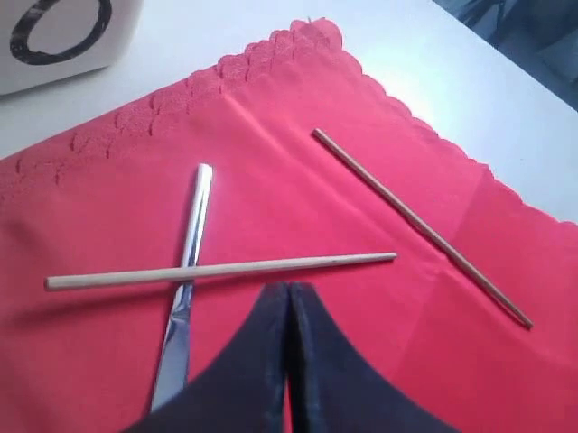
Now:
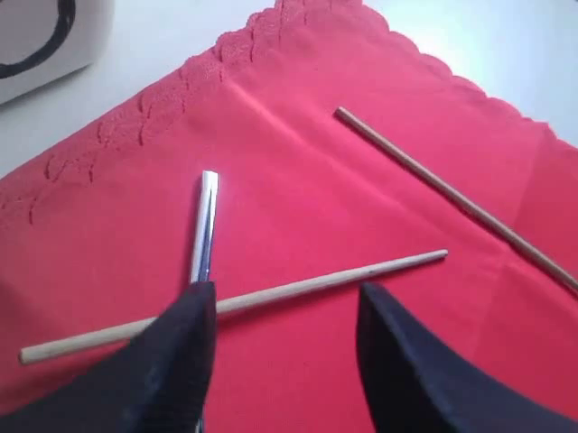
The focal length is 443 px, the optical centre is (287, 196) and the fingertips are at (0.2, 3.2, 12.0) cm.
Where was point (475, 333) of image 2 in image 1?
[414, 321]
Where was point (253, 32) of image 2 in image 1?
[249, 58]
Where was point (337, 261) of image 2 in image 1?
[306, 249]
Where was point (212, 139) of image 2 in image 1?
[209, 139]
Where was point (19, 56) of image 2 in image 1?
[59, 48]
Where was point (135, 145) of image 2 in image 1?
[145, 135]
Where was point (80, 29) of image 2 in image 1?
[109, 34]
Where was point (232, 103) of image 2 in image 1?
[228, 112]
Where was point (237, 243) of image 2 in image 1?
[224, 224]
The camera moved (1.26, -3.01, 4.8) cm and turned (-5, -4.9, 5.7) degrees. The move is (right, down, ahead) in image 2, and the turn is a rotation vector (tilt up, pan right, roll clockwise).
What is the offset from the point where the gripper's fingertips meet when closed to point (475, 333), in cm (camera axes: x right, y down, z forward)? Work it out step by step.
In image 1: (414, 321)
Lens distortion: small
Corrected for the turn = (414, 321) rotated by (5, 4.9, -5.7) degrees = (463, 268)
Shift in y = 268 - 333 = -65 px
Pixels from centre = 268 - 196 = 72 px
Depth = (focal length * move down - pixels from centre * move ahead) / shift = (443 * (-3.01) - 72 * 4.8) / (-65) = (-1333.43 - 345.6) / (-65) = -1679.03 / (-65) = 25.8 cm
Right of the camera ≈ 10.8 cm
Down from the camera ≈ 7.9 cm
Offset = (right, down, depth) - fingertips = (10.8, 7.9, 25.8) - (0.2, 3.2, 12.0) = (10.6, 4.7, 13.8) cm
Would the fingertips close on that exact spot? no
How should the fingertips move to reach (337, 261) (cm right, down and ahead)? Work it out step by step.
In image 1: (306, 249)
Lens distortion: small
Corrected for the turn = (306, 249) rotated by (5, 4.9, -5.7) degrees = (347, 206)
Shift in y = 206 - 261 = -55 px
Pixels from centre = 206 - 196 = 10 px
Depth = (focal length * move down - pixels from centre * move ahead) / shift = (443 * (-3.01) - 10 * 4.8) / (-55) = (-1333.43 - 48) / (-55) = -1381.43 / (-55) = 25.1 cm
Right of the camera = (x - centre x) * depth / focal length = (337 - 287) * 25.1 / 443 = 2.8 cm
Down from the camera = (y - centre y) * depth / focal length = (261 - 196) * 25.1 / 443 = 3.7 cm
Offset = (right, down, depth) - fingertips = (2.8, 3.7, 25.1) - (0.2, 3.2, 12.0) = (2.6, 0.5, 13.1) cm
Would the fingertips close on that exact spot? no
